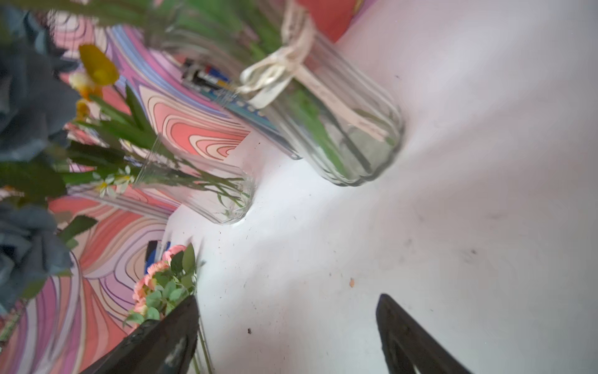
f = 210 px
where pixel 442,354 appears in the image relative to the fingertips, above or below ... below
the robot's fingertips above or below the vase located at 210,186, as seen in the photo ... below
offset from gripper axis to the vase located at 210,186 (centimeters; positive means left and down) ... [+14, +8]
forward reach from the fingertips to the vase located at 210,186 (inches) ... 11
